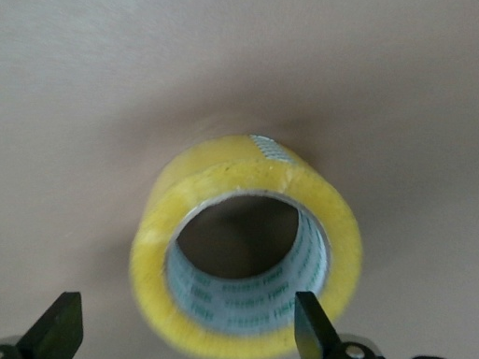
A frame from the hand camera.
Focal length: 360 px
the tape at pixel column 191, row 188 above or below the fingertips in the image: above
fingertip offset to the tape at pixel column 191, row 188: 0 cm to the right; 5 cm up; 1 cm back
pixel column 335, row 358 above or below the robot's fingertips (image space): below
